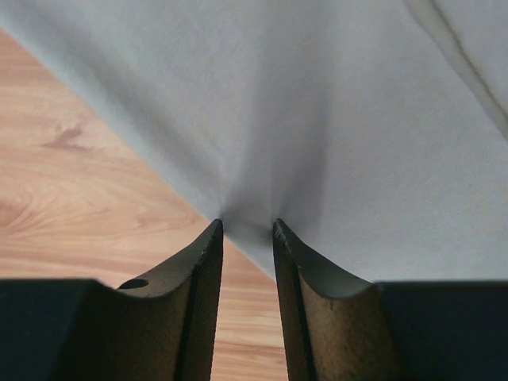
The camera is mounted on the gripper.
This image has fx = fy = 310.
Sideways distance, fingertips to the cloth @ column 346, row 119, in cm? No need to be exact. Around 4 centimetres to the right.
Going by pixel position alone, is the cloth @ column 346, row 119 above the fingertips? Yes.
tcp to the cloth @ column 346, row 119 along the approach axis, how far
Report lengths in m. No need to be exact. Something like 0.02 metres.
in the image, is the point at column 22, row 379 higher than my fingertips No.
